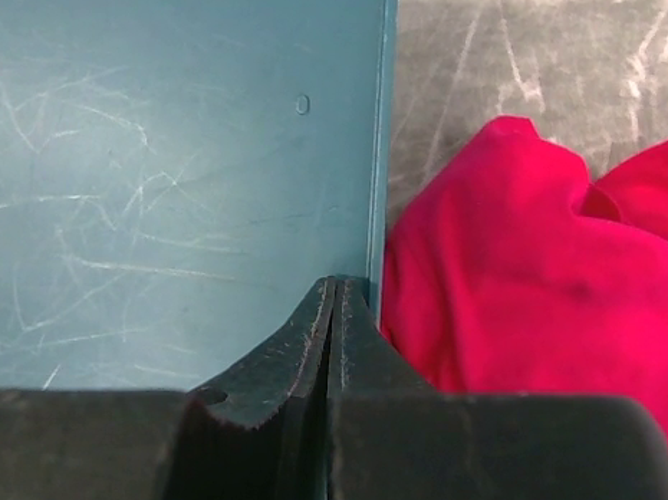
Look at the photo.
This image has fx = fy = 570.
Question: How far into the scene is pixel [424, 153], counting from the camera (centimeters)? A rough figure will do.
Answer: About 31 centimeters

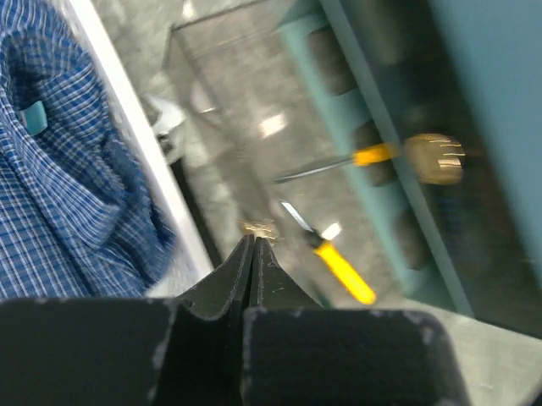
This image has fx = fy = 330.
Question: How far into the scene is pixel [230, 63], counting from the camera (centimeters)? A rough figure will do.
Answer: About 31 centimeters

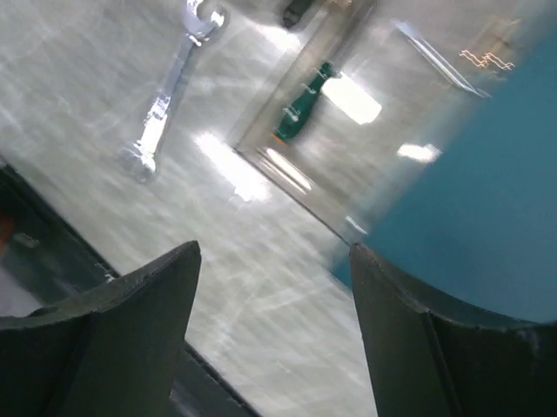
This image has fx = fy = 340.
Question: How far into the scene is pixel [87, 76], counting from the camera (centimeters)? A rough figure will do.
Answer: About 41 centimeters

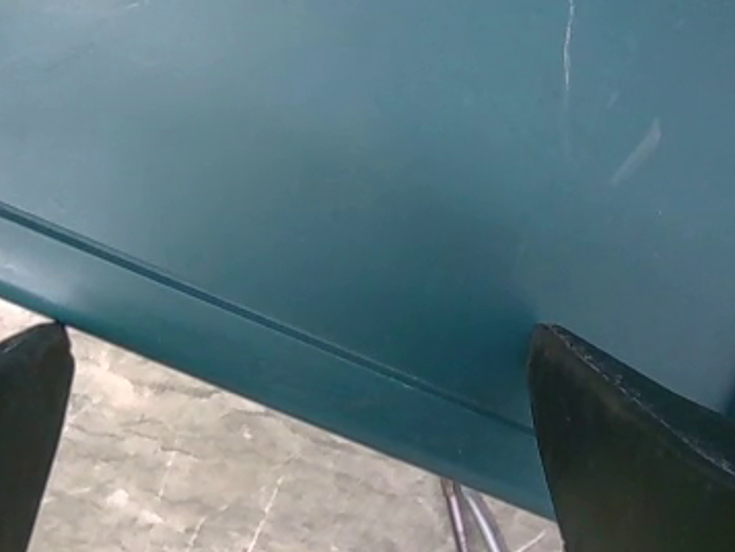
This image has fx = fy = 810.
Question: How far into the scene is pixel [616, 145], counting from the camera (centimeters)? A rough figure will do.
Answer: About 15 centimeters

